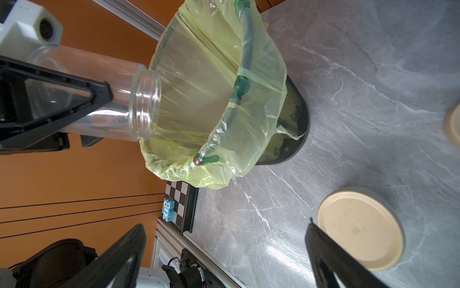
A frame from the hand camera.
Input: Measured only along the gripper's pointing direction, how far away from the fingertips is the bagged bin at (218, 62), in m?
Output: The bagged bin at (218, 62) is 0.265 meters ahead.
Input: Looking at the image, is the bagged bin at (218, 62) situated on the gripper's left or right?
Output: It's left for the bagged bin at (218, 62).
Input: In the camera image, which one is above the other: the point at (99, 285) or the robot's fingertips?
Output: The robot's fingertips appear above the point at (99, 285) in the camera image.
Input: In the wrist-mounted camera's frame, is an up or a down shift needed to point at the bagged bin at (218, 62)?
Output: Up, in the image.
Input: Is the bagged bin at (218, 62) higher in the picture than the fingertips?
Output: Yes.
